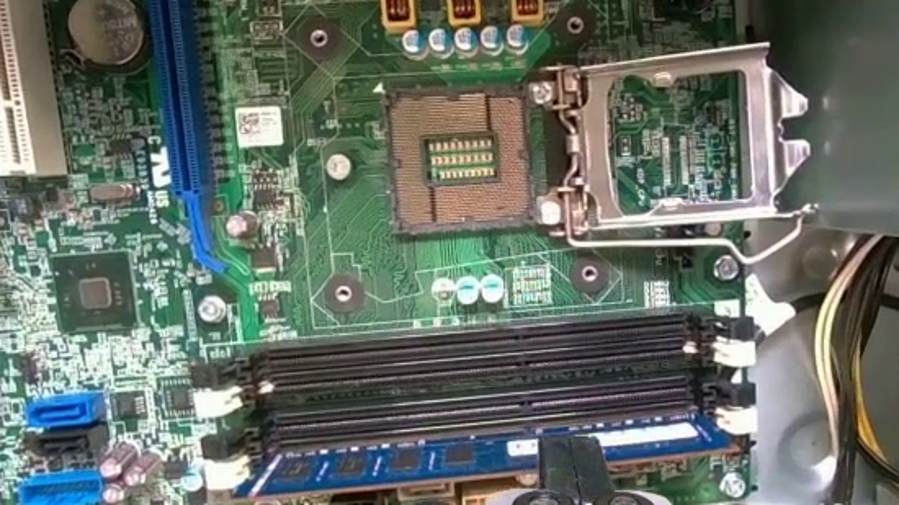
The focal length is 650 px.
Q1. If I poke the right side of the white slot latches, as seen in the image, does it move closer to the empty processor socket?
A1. yes

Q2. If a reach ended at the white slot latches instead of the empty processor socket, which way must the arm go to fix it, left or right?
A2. left

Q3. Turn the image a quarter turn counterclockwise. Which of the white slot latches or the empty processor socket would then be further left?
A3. the empty processor socket

